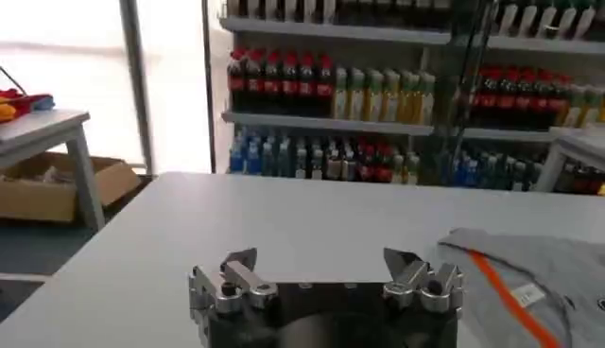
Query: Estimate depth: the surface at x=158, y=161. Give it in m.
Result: 2.1
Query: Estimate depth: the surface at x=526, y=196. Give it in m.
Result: 0.6
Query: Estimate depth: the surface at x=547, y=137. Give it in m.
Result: 1.2
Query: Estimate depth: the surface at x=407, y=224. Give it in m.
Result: 0.5
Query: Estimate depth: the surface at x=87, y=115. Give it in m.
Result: 1.0
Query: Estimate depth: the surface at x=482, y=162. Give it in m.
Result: 1.4
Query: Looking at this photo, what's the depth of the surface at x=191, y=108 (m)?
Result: 2.0
